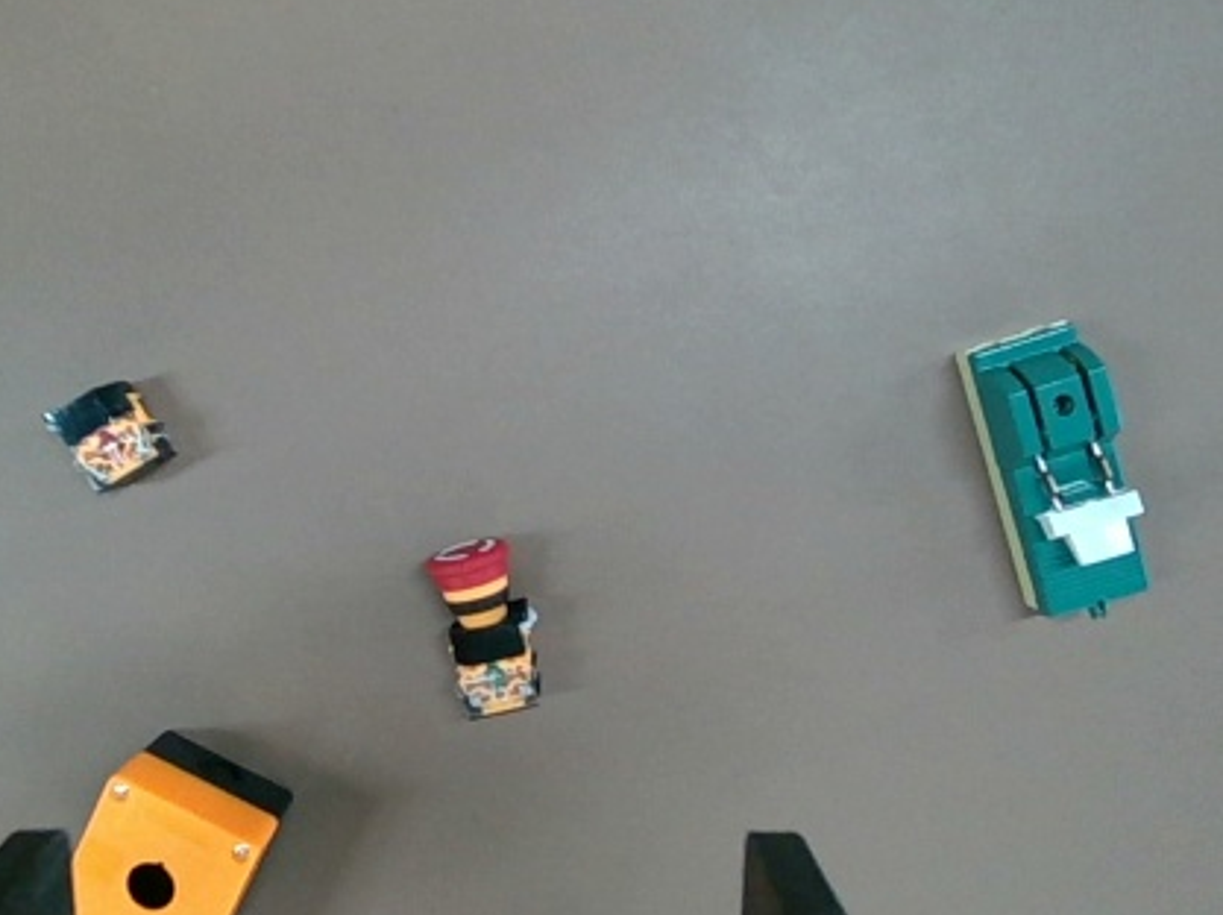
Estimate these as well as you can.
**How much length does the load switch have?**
4.9 inches

